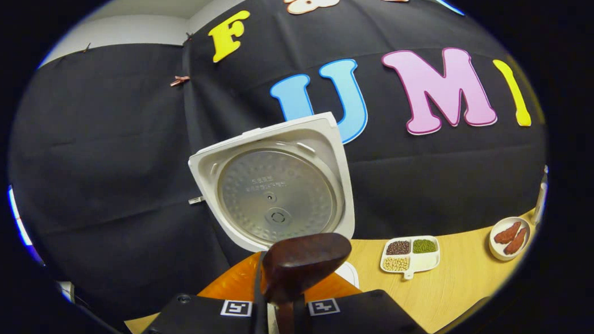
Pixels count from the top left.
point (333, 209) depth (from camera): 242mm
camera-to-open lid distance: 256mm
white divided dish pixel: (410, 254)
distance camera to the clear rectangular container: not visible
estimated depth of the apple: not in view
